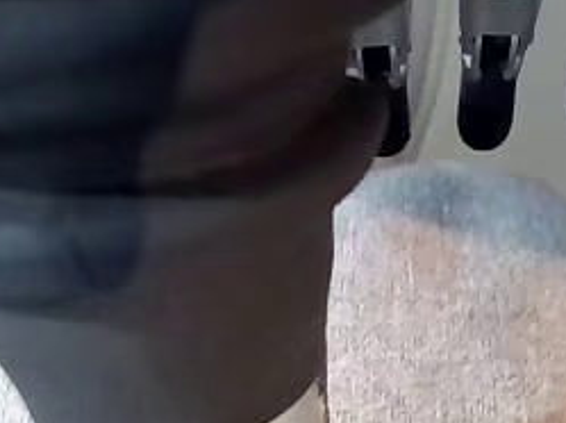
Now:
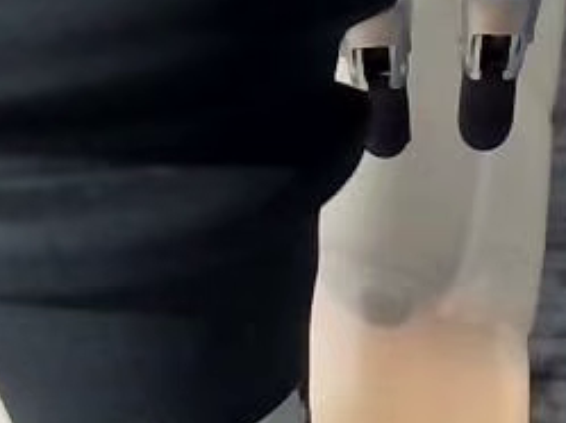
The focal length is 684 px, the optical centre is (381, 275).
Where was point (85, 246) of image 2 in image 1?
on the gripper
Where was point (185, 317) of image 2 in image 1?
on the gripper
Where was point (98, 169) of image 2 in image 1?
on the gripper
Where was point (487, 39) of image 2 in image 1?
on the gripper
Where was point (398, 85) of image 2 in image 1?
on the gripper
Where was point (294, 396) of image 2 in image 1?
on the gripper
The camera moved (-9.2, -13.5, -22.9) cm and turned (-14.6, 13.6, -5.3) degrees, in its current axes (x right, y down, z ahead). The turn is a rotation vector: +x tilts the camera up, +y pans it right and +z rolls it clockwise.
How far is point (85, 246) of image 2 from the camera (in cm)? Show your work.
In image 1: it moves with the camera, so can't triangulate
Estimated depth ≈ 5.6 cm
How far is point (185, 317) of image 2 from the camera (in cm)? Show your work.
In image 1: it moves with the camera, so can't triangulate
Estimated depth ≈ 6.1 cm
